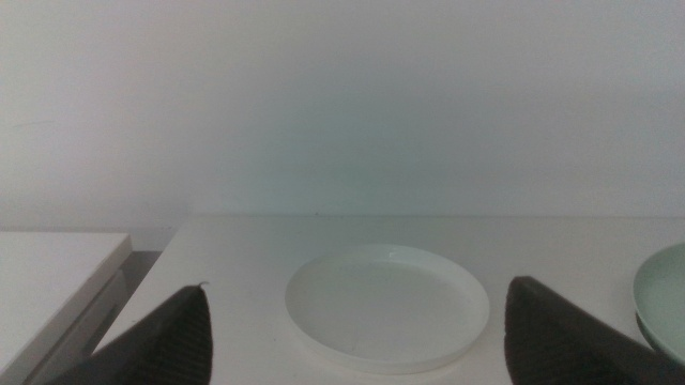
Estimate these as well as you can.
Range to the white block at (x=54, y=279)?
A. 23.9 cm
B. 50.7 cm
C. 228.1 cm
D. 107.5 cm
B
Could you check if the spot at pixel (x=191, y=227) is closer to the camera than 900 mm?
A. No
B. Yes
B
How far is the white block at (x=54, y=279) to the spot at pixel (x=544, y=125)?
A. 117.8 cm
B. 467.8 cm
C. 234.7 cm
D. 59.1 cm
D
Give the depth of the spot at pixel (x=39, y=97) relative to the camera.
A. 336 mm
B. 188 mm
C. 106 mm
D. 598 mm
D
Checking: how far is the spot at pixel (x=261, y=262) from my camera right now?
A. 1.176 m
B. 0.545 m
B
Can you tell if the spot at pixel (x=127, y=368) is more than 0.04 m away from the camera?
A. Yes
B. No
A
